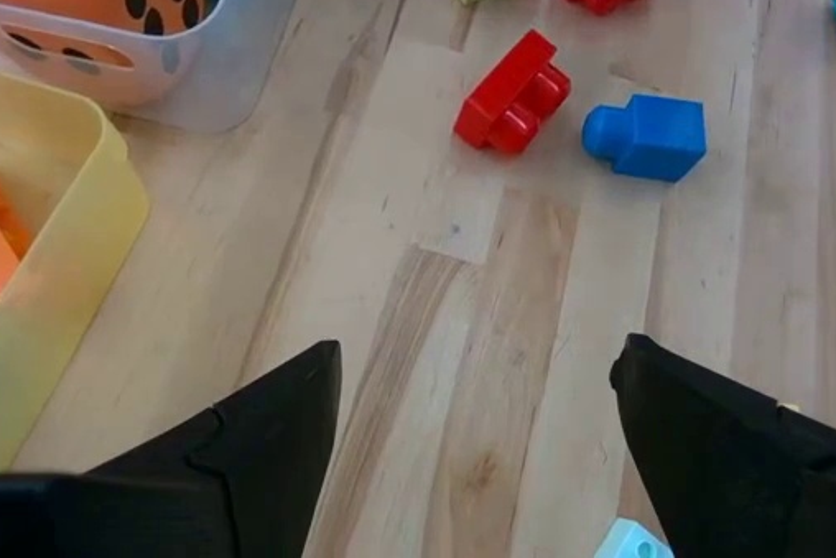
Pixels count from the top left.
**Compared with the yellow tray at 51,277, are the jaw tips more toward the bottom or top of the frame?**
Bottom.

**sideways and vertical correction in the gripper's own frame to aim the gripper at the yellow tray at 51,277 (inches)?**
Left: 6.4 inches; down: 0.9 inches.

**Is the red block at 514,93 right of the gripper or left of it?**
Right.

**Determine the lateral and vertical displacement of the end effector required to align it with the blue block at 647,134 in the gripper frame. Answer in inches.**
Right: 4.0 inches; up: 1.0 inches.

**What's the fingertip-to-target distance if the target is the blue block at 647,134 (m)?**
0.212 meters.

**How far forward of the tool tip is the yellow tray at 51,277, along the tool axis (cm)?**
10.4 centimeters.

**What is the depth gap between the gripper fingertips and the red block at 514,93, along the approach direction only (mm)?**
194 millimeters.

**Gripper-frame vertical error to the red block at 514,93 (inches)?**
Up: 1.8 inches.

